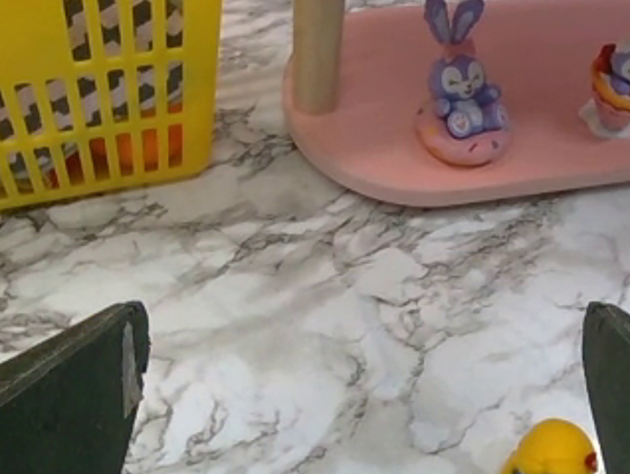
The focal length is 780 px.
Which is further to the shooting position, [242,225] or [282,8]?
[282,8]

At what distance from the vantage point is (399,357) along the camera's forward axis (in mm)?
433

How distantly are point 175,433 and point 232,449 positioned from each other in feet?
0.100

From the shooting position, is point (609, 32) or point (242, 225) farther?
point (609, 32)

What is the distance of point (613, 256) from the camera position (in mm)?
479

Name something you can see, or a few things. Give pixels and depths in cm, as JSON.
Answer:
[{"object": "purple rabbit figurine", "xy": [462, 100], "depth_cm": 47.1}, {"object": "yellow figurine", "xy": [555, 463], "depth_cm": 34.4}, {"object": "marble table", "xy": [331, 238], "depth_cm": 48.1}]

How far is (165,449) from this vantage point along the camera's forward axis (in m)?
0.400

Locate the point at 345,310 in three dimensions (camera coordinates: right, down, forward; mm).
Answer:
(18, 42, 451)

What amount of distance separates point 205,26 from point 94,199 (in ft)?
0.493

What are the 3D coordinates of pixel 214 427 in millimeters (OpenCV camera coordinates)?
(-51, 98, 407)

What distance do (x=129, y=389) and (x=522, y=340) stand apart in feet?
1.098

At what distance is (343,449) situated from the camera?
0.402 m

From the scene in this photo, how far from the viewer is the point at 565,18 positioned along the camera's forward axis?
574 millimetres

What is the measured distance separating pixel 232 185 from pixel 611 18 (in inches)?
12.60

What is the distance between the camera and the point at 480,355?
1.427 feet

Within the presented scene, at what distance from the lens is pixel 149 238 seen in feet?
1.564

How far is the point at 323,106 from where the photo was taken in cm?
49.8

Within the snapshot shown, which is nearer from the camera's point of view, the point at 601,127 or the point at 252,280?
the point at 252,280
